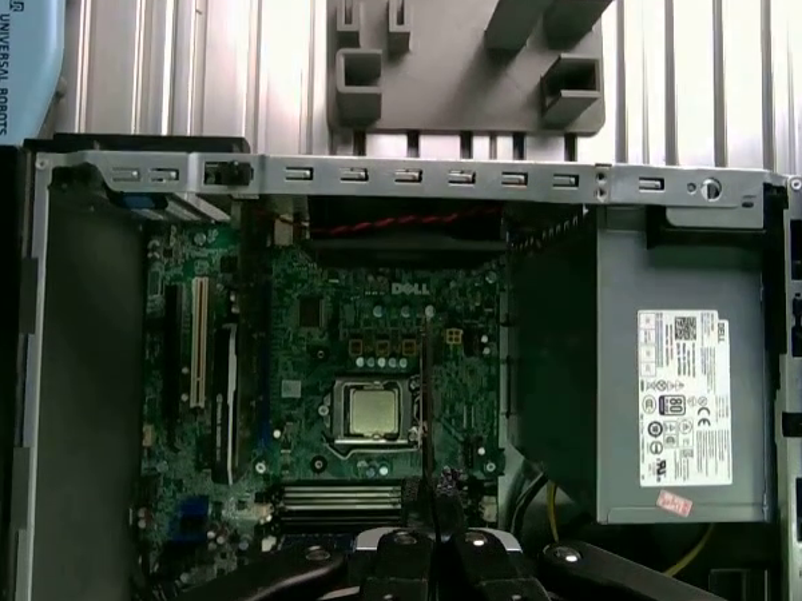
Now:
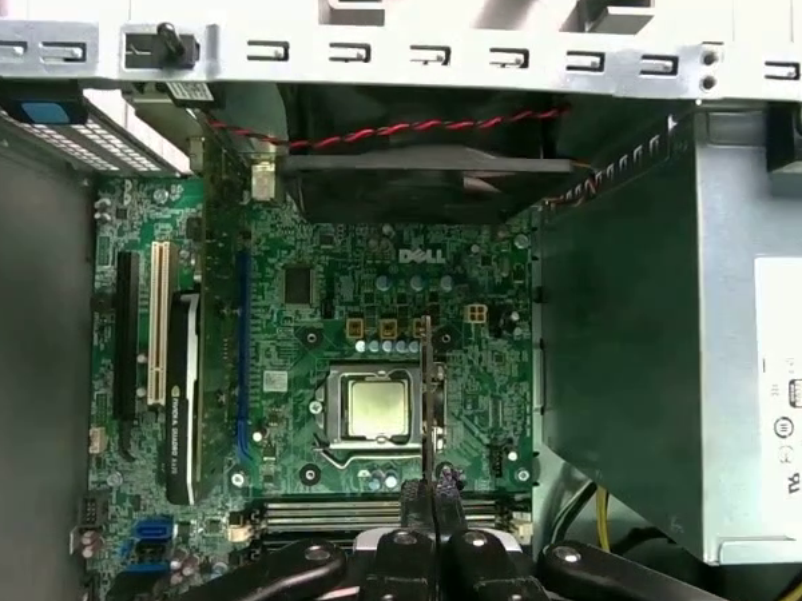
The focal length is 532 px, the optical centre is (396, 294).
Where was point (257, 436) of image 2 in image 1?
[276, 432]
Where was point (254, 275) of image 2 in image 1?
[274, 303]
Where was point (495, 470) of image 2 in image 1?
[467, 462]
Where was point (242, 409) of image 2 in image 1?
[265, 411]
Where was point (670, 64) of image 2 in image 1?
[573, 180]
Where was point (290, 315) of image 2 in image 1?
[303, 336]
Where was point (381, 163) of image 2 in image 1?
[375, 244]
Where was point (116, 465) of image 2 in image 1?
[163, 455]
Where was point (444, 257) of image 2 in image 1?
[428, 289]
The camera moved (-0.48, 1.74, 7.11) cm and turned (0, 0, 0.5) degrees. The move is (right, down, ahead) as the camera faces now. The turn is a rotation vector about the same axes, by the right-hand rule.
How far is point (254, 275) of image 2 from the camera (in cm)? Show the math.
In image 1: (274, 303)
Lens distortion: small
With the camera's turn undone = (274, 303) rotated by (0, 0, -0.5) degrees = (274, 304)
Disparity in y = 304 - 275 = 29 px
Pixels from centre = 304 - 294 = 10 px
Depth = (focal length * move down - pixels from centre * move ahead) / disparity = (532 * 1.74 - 10 * 7.11) / 29 = (925.68 - 71.1) / 29 = 854.58 / 29 = 29.5 cm
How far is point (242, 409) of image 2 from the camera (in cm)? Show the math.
In image 1: (265, 411)
Lens distortion: small
With the camera's turn undone = (265, 411) rotated by (0, 0, -0.5) degrees = (266, 412)
Disparity in x = 266 - 242 = 24 px
Pixels from centre = 266 - 396 = -130 px
Depth = (focal length * move right - pixels from centre * move ahead) / disparity = (532 * (-0.48) - (-130) * 7.11) / 24 = (-255.36 - (-924.3)) / 24 = 668.94 / 24 = 27.9 cm
